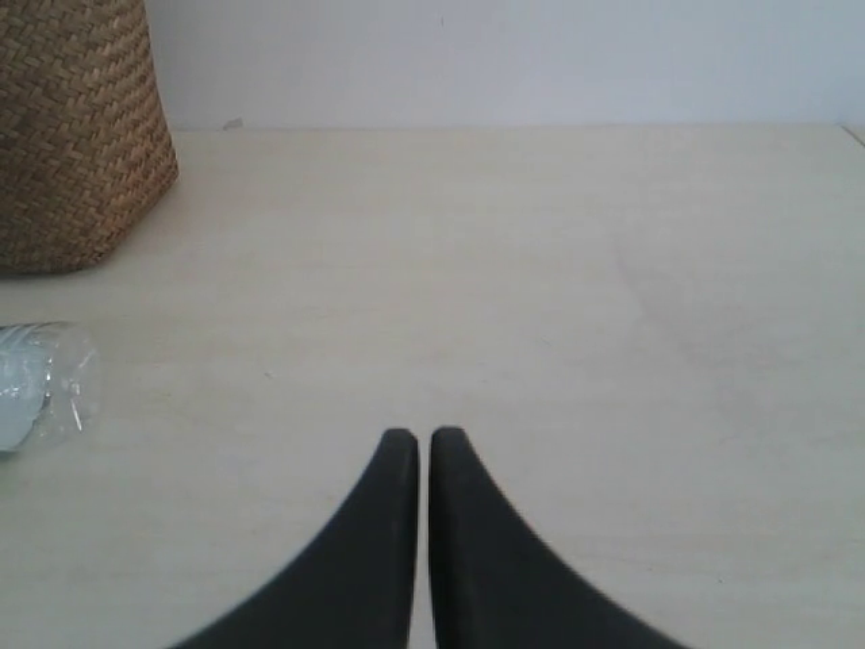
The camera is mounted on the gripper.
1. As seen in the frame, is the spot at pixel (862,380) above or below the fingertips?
above
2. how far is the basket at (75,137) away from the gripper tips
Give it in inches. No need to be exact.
approx. 16 inches
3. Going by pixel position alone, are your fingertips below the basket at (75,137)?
yes
